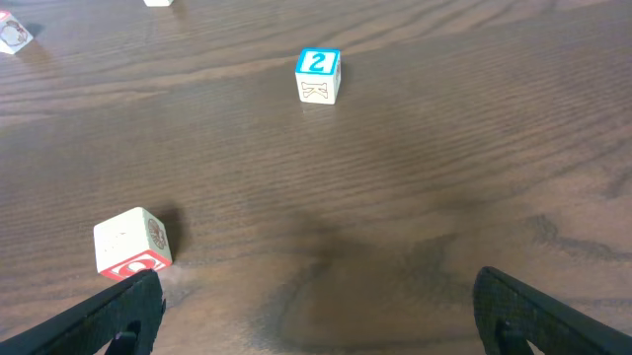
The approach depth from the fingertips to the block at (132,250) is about 72 mm.
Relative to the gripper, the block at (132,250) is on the left.
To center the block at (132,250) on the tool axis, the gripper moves 101 mm to the left and 41 mm down.
